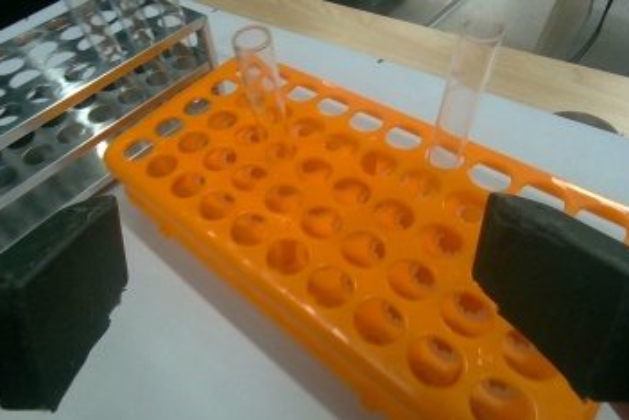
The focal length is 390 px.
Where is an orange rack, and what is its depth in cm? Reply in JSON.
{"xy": [337, 228], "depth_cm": 17.0}
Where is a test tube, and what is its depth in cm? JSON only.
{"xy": [482, 31], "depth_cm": 13.4}
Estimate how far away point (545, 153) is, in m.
0.244
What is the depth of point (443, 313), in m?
0.143
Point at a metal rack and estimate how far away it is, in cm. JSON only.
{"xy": [4, 126], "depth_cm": 20.3}
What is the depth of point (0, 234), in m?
0.231
